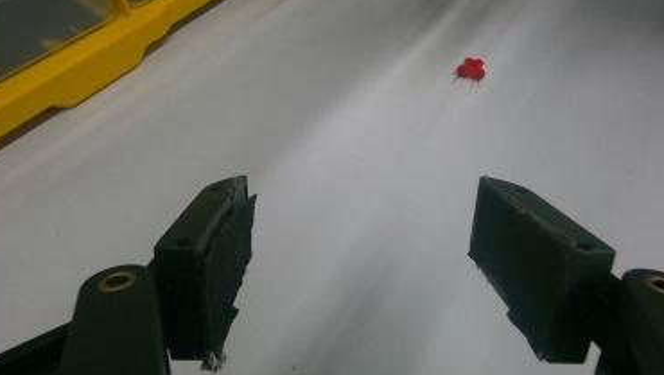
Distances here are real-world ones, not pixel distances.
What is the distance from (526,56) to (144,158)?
0.256 meters

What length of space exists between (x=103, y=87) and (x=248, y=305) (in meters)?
0.165

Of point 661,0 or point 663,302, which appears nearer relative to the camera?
point 663,302

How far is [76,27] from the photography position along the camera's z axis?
0.711 feet

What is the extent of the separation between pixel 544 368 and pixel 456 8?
253 millimetres

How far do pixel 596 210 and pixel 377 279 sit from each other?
0.124 meters

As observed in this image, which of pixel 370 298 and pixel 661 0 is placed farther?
pixel 661 0

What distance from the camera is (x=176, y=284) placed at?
70 mm

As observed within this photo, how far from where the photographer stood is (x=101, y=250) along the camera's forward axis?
0.589 feet

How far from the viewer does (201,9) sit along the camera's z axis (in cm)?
28.1

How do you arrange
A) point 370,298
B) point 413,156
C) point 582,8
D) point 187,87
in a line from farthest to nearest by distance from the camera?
1. point 582,8
2. point 187,87
3. point 413,156
4. point 370,298

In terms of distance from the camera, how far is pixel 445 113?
0.237m

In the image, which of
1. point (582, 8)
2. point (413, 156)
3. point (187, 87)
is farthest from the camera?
point (582, 8)

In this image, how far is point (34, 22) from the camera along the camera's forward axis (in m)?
0.199

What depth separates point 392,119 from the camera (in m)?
0.232

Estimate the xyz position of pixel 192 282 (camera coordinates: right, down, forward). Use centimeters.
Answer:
(-2.5, 1.7, 7.0)

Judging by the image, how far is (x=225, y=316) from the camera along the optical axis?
8.2 cm

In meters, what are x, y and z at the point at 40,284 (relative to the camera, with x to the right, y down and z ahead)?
(-0.128, 0.043, 0.170)

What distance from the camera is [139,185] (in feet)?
0.654

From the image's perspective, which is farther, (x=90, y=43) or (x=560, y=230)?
(x=90, y=43)

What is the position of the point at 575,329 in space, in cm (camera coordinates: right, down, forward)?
(4.5, 2.6, 7.2)

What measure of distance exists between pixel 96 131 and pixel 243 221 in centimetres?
17.0
